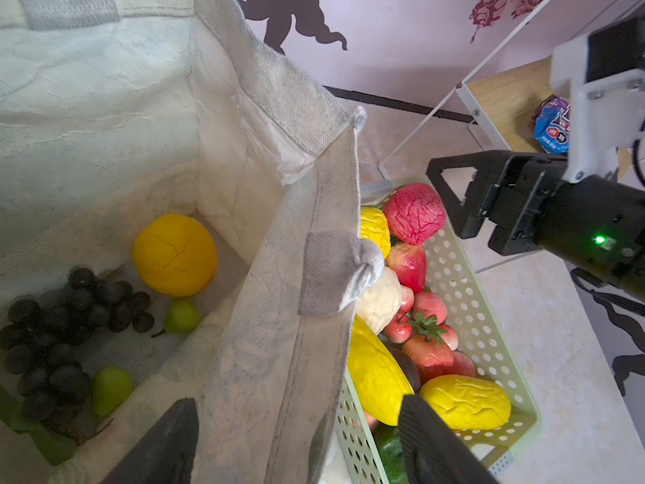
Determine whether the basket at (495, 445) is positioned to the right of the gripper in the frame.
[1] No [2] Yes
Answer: 2
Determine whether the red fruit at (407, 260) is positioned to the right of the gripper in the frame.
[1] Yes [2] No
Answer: 1
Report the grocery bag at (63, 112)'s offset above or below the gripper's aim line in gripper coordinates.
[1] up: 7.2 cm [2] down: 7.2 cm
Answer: 1
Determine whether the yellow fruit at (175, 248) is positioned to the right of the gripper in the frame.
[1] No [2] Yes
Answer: 1
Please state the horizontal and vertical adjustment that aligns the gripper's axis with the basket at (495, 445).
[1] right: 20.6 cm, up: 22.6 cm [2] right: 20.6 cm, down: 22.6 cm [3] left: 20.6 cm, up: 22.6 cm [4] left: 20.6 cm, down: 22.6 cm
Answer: 2
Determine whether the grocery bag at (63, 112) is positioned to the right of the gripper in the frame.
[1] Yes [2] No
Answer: 2
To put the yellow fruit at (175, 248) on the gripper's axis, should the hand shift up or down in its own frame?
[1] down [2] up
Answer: 1
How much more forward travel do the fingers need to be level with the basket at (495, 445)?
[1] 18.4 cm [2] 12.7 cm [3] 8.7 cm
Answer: 2
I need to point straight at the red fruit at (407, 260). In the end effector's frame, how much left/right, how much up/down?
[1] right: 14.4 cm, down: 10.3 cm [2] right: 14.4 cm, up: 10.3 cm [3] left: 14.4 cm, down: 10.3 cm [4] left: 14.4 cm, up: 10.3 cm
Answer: 1
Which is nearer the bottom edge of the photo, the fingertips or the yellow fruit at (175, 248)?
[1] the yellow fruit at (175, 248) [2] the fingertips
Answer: 2
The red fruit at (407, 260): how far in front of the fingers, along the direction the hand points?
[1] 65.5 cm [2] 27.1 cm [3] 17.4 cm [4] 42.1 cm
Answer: 2
